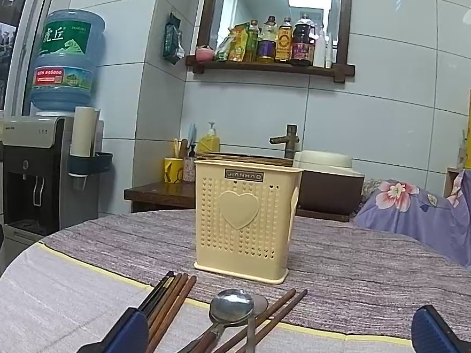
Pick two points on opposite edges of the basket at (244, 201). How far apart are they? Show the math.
Physical size ≈ 13.4 cm
Opposite edges: (196, 216), (292, 226)
Apparent size = √((292 - 196)² + (226 - 216)²) = 97 px
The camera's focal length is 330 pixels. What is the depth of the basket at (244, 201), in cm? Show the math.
Depth = focal length · physical size / apparent size = 330 · 13.4 / 97 = 45.6 cm
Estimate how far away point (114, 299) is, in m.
0.336
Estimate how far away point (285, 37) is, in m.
1.292
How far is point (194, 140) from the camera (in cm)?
148.8
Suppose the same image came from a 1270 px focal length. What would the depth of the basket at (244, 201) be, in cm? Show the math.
Depth = focal length · physical size / apparent size = 1270 · 13.4 / 97 = 175.4 cm
